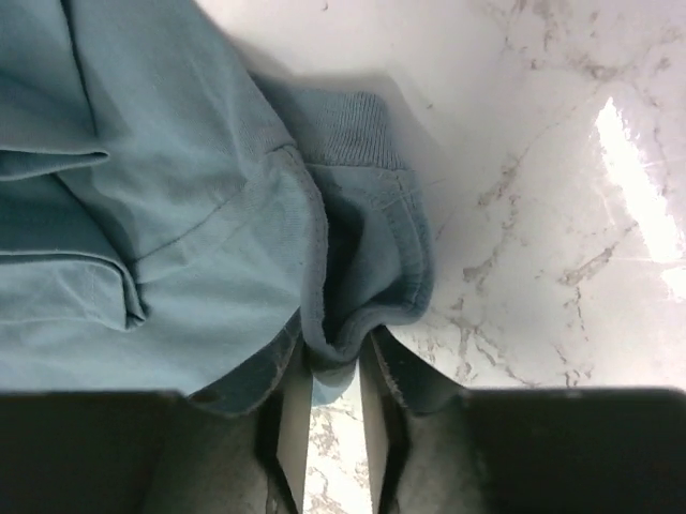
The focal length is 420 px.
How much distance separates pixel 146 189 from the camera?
163mm

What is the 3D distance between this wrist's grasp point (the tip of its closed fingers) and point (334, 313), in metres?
0.010

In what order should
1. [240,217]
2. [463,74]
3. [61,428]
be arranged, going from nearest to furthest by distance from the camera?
[61,428], [463,74], [240,217]

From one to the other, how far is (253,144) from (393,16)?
56mm

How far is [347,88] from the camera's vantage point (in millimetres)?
119

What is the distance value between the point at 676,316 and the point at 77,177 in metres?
0.217

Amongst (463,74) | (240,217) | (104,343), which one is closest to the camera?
(463,74)

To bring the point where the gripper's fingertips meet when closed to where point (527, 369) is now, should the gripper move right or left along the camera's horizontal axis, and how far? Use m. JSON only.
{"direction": "right", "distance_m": 0.063}

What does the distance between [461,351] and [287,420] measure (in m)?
0.085

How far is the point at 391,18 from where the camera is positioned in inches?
4.20

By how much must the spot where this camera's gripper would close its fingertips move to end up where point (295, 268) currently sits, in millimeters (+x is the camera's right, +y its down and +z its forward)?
(-14, -17, 1)

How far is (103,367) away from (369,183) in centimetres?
19.2

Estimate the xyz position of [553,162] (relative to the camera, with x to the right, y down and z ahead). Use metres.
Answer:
(0.055, -0.025, 0.107)

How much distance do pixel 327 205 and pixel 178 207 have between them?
64 millimetres

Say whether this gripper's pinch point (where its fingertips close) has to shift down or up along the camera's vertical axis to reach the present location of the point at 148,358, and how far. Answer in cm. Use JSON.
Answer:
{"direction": "down", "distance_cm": 3.0}

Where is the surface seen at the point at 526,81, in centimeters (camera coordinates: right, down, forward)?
(4.5, -4.3, 10.2)

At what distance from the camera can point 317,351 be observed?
0.412 ft

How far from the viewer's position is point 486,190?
117 millimetres

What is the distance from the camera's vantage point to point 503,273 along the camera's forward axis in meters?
0.125

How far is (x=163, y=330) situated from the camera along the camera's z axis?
198 millimetres

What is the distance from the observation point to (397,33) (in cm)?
10.8

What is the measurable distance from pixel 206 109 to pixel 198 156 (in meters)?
0.017

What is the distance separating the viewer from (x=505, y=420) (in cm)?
3.3

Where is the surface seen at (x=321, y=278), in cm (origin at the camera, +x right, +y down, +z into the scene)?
(-0.6, 0.7, 13.3)

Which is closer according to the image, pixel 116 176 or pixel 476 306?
pixel 476 306

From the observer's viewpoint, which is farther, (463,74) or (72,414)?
(463,74)

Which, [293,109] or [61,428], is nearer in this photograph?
[61,428]
